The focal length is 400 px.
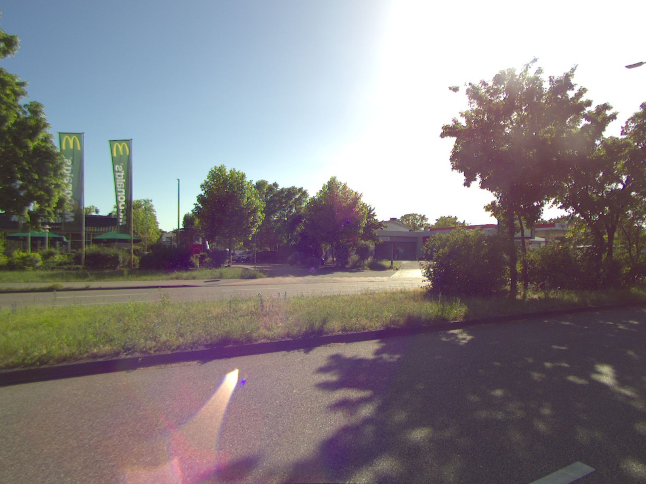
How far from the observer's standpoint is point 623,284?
13.7 m

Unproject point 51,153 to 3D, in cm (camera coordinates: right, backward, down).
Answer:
(-1415, -2093, -443)

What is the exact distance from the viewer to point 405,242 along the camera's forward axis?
63462 millimetres

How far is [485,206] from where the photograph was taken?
13.7 metres

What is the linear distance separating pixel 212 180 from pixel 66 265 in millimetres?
11857

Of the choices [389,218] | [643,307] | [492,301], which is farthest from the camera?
[389,218]

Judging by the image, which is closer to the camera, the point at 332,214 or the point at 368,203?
the point at 332,214

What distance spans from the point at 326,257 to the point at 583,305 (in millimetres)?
39304

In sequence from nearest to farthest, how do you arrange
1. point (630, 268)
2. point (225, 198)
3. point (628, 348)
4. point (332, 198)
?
point (628, 348) → point (630, 268) → point (225, 198) → point (332, 198)

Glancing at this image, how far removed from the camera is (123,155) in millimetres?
29190

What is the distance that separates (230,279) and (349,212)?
629 inches

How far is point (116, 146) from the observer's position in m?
29.1

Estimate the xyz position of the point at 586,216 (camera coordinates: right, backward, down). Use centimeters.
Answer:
(968, -1447, -88)

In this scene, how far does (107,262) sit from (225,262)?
27.7 feet

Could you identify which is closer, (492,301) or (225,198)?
(492,301)

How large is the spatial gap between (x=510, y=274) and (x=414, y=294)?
357 cm

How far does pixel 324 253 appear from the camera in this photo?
4937 cm

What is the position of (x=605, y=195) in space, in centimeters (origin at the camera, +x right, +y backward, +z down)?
(1091, -1523, -174)

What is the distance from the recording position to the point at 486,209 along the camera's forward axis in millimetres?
13457

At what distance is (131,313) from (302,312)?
3.07m

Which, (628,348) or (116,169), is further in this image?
(116,169)

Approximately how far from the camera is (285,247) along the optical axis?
55917 millimetres

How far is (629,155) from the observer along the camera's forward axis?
12.9 meters
